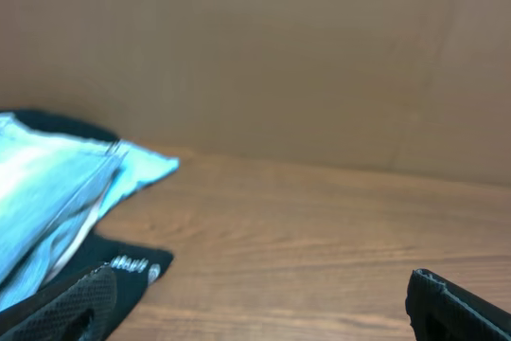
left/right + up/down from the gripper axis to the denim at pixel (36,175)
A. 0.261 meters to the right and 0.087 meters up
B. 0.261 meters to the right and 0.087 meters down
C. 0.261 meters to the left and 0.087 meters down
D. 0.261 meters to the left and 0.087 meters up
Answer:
C.
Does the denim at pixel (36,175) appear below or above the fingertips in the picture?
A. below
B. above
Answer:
B.
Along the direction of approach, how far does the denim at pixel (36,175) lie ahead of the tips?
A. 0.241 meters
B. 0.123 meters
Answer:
A.
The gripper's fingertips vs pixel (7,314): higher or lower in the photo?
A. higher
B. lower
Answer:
A.
